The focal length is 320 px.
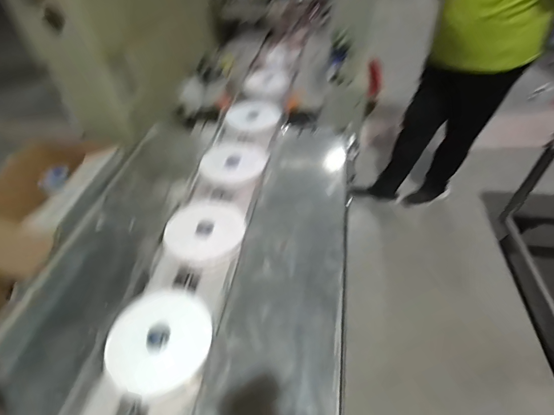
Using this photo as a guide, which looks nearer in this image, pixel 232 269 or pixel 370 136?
pixel 232 269

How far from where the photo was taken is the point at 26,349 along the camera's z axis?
0.474m

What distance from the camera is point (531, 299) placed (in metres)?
1.405

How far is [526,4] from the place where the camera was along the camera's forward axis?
3.631ft

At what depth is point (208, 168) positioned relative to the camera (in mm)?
839

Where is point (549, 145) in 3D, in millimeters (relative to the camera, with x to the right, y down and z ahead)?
(1082, -247, 1403)

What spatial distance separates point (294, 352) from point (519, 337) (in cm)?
125.4

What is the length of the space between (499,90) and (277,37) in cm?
94.9

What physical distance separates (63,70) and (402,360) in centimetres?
164.1

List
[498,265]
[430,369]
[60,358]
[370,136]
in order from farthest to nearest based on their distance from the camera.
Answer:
[370,136] → [498,265] → [430,369] → [60,358]

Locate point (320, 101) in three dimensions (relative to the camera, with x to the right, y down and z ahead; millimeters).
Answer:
(196, -495, 1530)

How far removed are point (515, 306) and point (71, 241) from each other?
1653 mm

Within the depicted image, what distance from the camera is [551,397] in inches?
48.00

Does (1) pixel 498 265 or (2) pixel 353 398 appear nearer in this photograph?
(2) pixel 353 398

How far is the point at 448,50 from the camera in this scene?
1346 millimetres

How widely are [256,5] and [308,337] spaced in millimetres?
1543

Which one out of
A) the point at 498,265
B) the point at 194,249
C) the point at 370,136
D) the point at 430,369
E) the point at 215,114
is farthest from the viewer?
the point at 370,136

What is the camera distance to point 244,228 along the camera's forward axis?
712 millimetres

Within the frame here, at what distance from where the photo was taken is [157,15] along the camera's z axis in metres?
1.376

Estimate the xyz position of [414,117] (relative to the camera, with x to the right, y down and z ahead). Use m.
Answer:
(0.643, -0.425, 1.599)

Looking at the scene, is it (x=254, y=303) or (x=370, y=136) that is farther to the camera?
(x=370, y=136)

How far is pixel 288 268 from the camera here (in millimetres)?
644

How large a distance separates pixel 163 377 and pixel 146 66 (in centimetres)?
138.5
